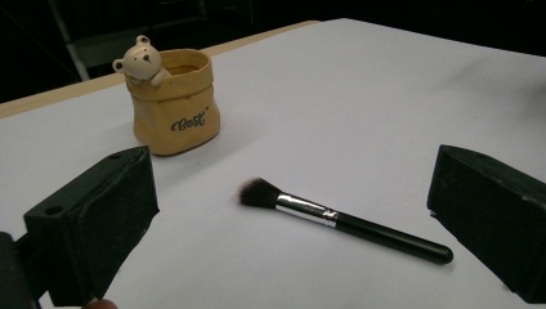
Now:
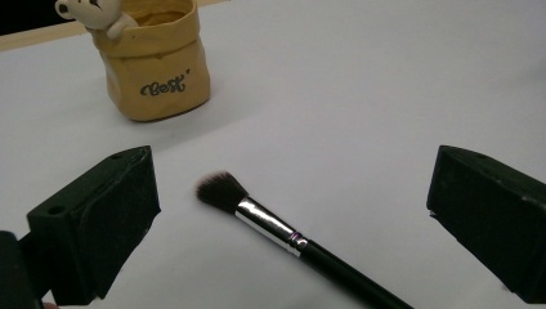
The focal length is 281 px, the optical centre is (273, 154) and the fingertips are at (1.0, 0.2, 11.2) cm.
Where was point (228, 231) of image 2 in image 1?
[271, 223]
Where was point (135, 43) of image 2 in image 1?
[171, 87]
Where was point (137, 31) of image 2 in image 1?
[173, 78]
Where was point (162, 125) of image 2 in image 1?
[185, 156]
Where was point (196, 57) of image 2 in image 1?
[212, 97]
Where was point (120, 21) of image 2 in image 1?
[160, 72]
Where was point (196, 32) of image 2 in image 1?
[211, 79]
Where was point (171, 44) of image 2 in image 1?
[197, 87]
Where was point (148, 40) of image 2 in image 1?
[181, 85]
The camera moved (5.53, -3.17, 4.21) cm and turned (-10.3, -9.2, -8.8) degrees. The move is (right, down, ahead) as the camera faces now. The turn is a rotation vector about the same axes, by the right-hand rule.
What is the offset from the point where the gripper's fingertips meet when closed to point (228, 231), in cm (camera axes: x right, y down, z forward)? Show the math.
In image 1: (271, 223)
Lens distortion: small
Corrected for the turn = (271, 223) rotated by (10.3, 9.2, 8.8) degrees = (309, 174)
Shift in x = 309 - 228 = 81 px
Pixels from centre = 309 - 273 = 36 px
Depth = (focal length · move right - pixels from centre · move ahead) / shift = (281 · 5.53 - 36 · 4.21) / 81 = (1553.93 - 151.56) / 81 = 1402.37 / 81 = 17.3 cm
Right of the camera = (x - centre x) · depth / focal length = (228 - 273) · 17.3 / 281 = -2.8 cm
Down from the camera = (y - centre y) · depth / focal length = (231 - 154) · 17.3 / 281 = 4.7 cm
Offset = (right, down, depth) - fingertips = (-2.8, 4.7, 17.3) - (1.0, 0.2, 11.2) = (-3.8, 4.5, 6.1) cm
Between the fingers? no
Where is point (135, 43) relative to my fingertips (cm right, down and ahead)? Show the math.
In image 1: (171, 87)
Lens distortion: small
Corrected for the turn = (171, 87) rotated by (10.3, 9.2, 8.8) degrees = (230, 23)
Shift in x = 230 - 135 = 95 px
Pixels from centre = 230 - 273 = -43 px
Depth = (focal length · move right - pixels from centre · move ahead) / shift = (281 · 5.53 - (-43) · 4.21) / 95 = (1553.93 - (-181.03)) / 95 = 1734.96 / 95 = 18.3 cm
Right of the camera = (x - centre x) · depth / focal length = (135 - 273) · 18.3 / 281 = -9.0 cm
Down from the camera = (y - centre y) · depth / focal length = (43 - 154) · 18.3 / 281 = -7.2 cm
Offset = (right, down, depth) - fingertips = (-9.0, -7.2, 18.3) - (1.0, 0.2, 11.2) = (-10.0, -7.4, 7.1) cm
Between the fingers? no
